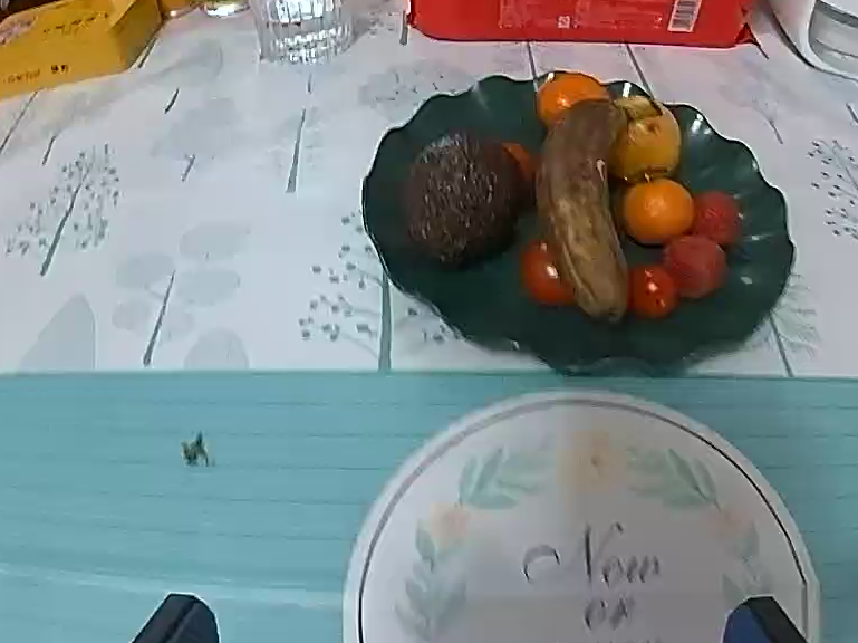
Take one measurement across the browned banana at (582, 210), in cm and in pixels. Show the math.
Actual size ≈ 3.3 cm
Edges: (539, 210), (610, 210)
Apparent size = 610 - 539 = 71 px
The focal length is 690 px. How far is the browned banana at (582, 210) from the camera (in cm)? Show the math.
Distance = focal length × actual size / apparent size = 690 × 3.3 / 71 = 32.1 cm
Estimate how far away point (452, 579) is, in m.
0.280
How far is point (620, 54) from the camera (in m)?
0.490
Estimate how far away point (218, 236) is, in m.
0.381
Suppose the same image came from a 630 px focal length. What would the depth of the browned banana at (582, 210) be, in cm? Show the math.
Distance = focal length × actual size / apparent size = 630 × 3.3 / 71 = 29.3 cm
